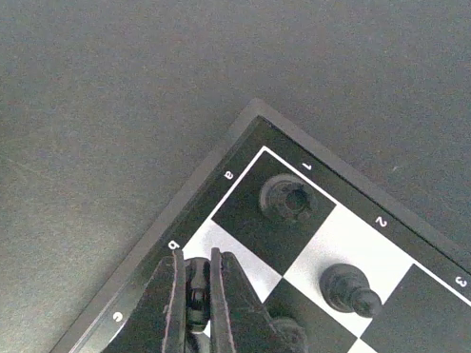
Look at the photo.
- Where along the depth axis is the black pawn at 346,292, counting from the camera? Roughly is fine. Say it as you would aloud.
- Eleven centimetres
- The black pawn at 346,292 less wide than 3 centimetres? Return a boolean.
- True
